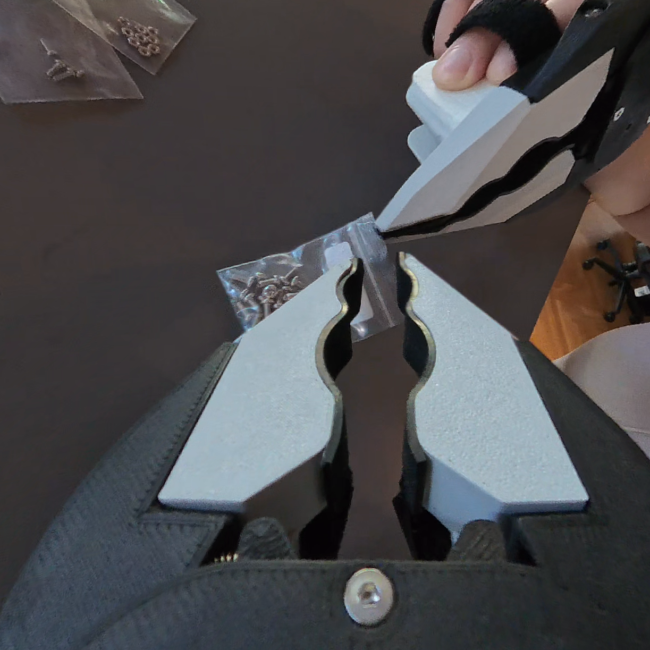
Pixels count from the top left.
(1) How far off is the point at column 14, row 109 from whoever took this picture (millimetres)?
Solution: Around 137 mm
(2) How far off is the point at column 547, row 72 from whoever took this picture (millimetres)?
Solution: Around 125 mm
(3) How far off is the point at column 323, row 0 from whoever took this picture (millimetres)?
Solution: Around 228 mm
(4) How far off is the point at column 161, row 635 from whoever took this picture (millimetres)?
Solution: Around 53 mm
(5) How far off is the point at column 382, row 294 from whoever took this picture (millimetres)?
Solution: Around 157 mm
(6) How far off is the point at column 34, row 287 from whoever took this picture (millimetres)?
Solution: Around 128 mm
